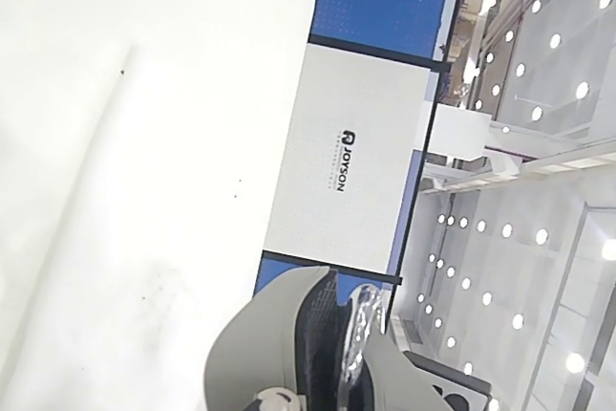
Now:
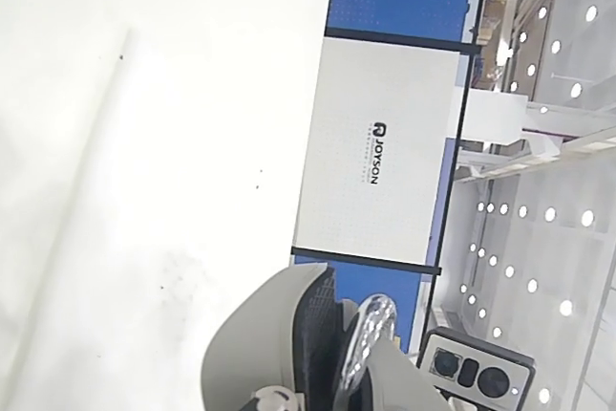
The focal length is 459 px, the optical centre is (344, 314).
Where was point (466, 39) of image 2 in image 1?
[437, 56]
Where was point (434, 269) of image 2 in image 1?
[394, 278]
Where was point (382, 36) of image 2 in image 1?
[355, 46]
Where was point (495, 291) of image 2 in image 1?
[451, 301]
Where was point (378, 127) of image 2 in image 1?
[347, 135]
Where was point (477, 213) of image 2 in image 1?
[438, 225]
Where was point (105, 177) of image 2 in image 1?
[100, 187]
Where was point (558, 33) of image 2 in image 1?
[523, 57]
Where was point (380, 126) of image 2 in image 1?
[349, 134]
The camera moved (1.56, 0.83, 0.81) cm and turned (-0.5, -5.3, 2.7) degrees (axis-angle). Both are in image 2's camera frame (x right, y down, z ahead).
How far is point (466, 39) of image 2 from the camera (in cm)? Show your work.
Same point in image 1: (437, 56)
Lens distortion: small
Corrected for the turn = (437, 56) rotated by (0.5, 5.3, -2.7) degrees = (470, 40)
Shift in x = 470 - 466 = 4 px, too small to triangulate
Estimated depth: about 280.5 cm
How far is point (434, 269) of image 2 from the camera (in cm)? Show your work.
Same point in image 1: (394, 278)
Lens distortion: small
Corrected for the turn = (394, 278) rotated by (0.5, 5.3, -2.7) degrees = (436, 270)
Shift in x = 436 - 434 = 2 px, too small to triangulate
Estimated depth: about 315.4 cm
